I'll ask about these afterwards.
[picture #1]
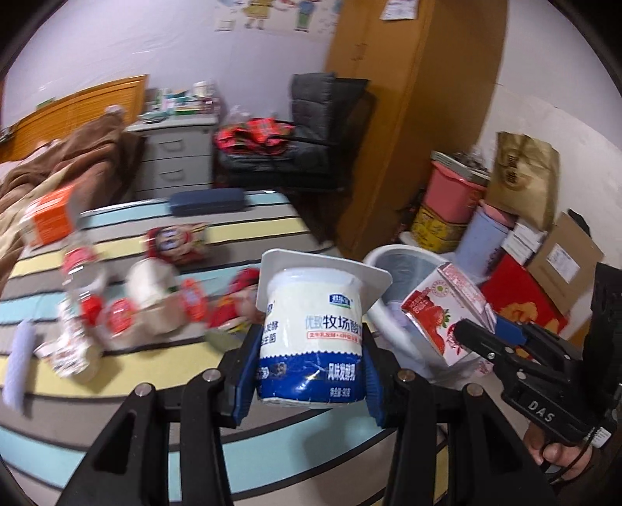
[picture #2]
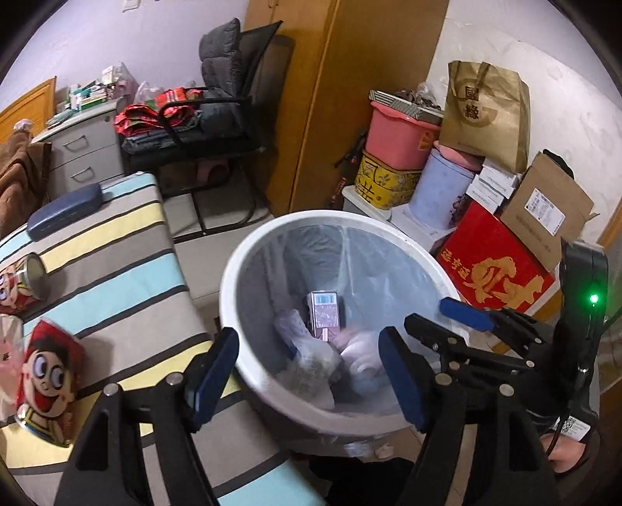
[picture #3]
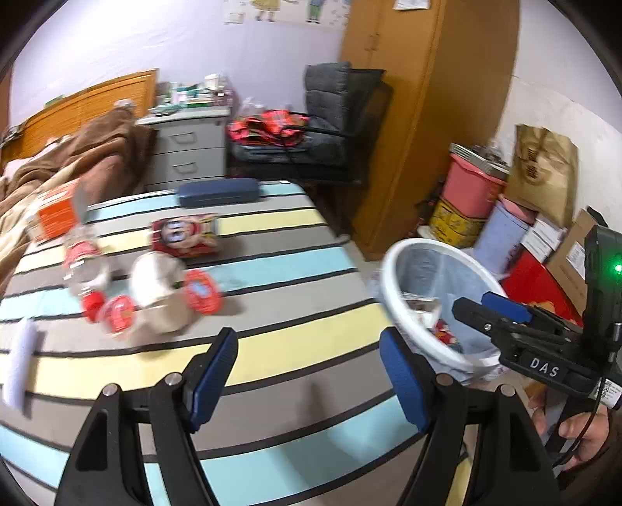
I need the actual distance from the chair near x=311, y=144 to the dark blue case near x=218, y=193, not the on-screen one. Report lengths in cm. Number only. 56.1
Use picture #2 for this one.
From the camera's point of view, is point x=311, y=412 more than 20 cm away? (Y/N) N
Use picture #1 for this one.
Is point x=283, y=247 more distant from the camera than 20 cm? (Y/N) Y
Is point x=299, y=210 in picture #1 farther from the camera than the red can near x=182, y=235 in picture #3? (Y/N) Y
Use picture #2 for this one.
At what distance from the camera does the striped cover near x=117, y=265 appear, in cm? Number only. 18.0
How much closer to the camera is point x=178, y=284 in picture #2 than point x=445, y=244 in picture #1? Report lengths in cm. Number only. 71.9
